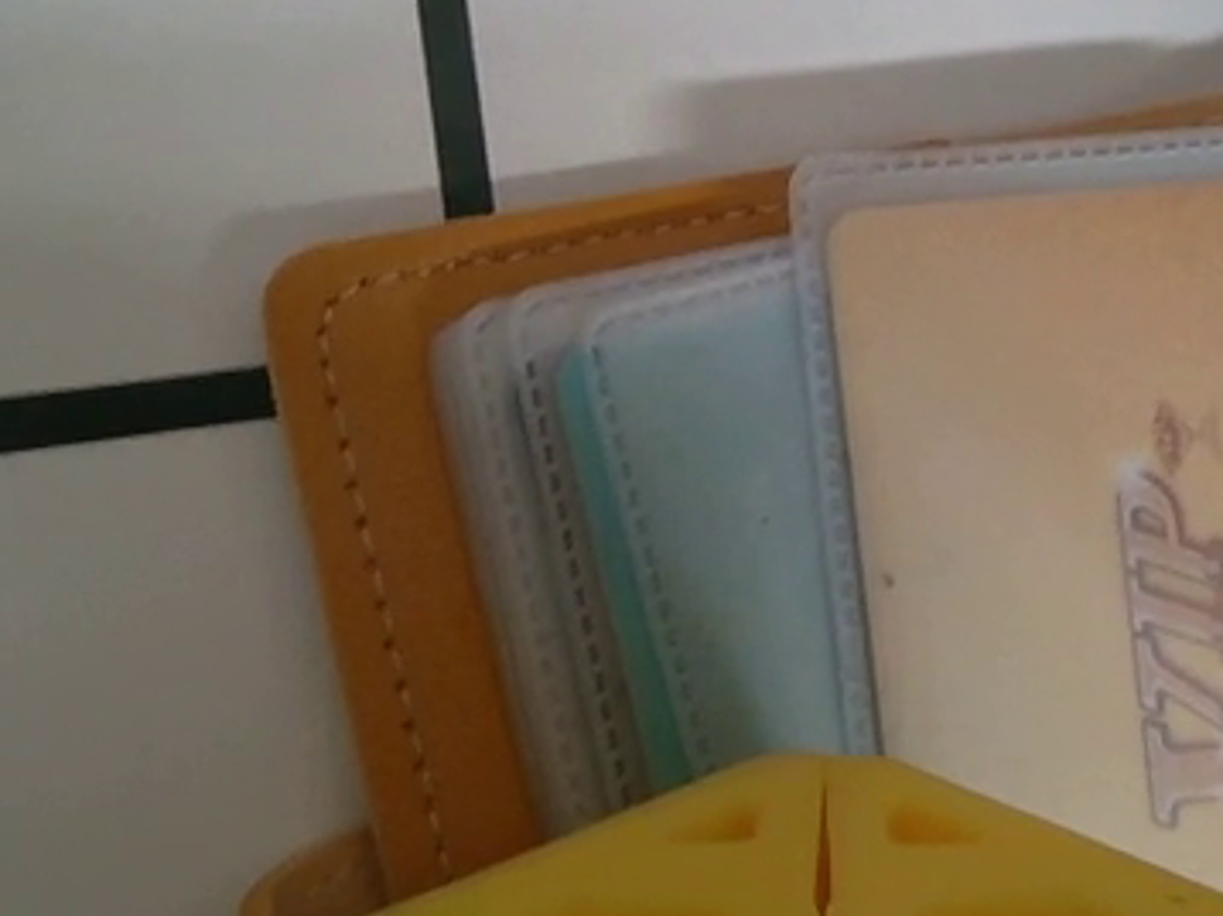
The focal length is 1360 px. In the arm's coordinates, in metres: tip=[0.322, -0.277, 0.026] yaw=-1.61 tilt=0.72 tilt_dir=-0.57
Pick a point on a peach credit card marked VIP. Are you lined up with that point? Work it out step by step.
Peach credit card marked VIP: pixel (1156, 490)
Spot straight below the gripper: (741, 776)
Gap right in the image ~ 0.027 m
Gap up in the image ~ 0.023 m
Image right, in the arm's axes = (cos(yaw), sin(yaw)) = (cos(-1.61), sin(-1.61)) = (-0.039, -0.999)
Image up, in the arm's axes = (-sin(yaw), cos(yaw)) = (0.999, -0.039)
Move = gap right * image right + gap up * image up = 0.027 * (-0.039, -0.999) + 0.023 * (0.999, -0.039) = (0.022, -0.028) m
New position = tip + move = (0.322, -0.277) + (0.022, -0.028) = (0.344, -0.305) m
Distance to move = sqrt(0.022**2 + (-0.028)**2) = 0.036 m
Lined up (within 0.02 m)? 0.036 >= 0.02, so no
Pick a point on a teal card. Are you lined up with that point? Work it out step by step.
Teal card: pixel (715, 528)
Spot straight below the gripper: (741, 776)
Gap right in the image ~ -0.008 m
Gap up in the image ~ 0.021 m
Image right, in the arm's axes = (cos(yaw), sin(yaw)) = (cos(-1.61), sin(-1.61)) = (-0.039, -0.999)
Image up, in the arm's axes = (-sin(yaw), cos(yaw)) = (0.999, -0.039)
Move = gap right * image right + gap up * image up = -0.008 * (-0.039, -0.999) + 0.021 * (0.999, -0.039) = (0.021, 0.007) m
New position = tip + move = (0.322, -0.277) + (0.021, 0.007) = (0.343, -0.270) m
Distance to move = sqrt(0.021**2 + 0.007**2) = 0.022 m
Lined up (within 0.02 m)? 0.022 >= 0.02, so no
